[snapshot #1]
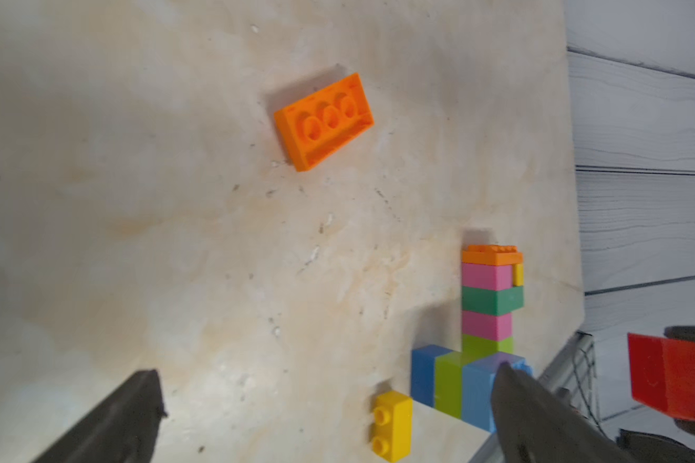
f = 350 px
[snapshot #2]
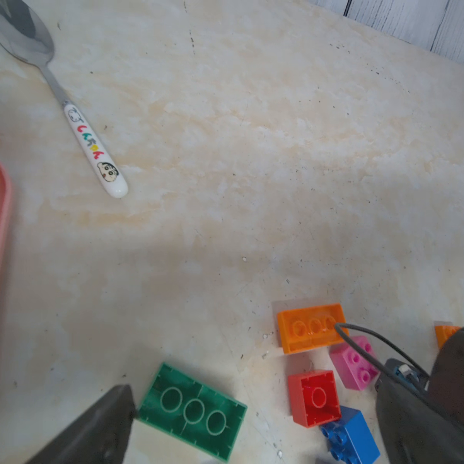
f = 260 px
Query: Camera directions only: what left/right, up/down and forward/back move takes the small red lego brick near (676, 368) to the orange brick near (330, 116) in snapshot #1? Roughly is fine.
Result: left: 15 centimeters, up: 11 centimeters, forward: 4 centimeters
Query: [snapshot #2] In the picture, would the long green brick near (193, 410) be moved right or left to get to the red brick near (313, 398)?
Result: right
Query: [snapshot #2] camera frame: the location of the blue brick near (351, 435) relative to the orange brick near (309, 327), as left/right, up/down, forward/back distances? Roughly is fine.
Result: right: 2 centimeters, down: 6 centimeters, back: 3 centimeters
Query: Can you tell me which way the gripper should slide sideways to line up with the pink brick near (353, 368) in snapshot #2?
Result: right
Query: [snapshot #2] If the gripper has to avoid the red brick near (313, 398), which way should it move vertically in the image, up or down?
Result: up
